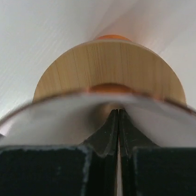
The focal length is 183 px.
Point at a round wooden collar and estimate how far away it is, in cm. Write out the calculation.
Position in the image: (108, 65)
Edges: (45, 70), (174, 72)
Span in the image = √((174 − 45)² + (72 − 70)²) = 129 px
True span ≈ 9.5 cm
Depth = focal length × true span ÷ span in the image = 183 × 9.5 ÷ 129 = 13.5 cm
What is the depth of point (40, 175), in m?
0.031
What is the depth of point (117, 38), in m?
0.256
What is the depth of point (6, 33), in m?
0.247
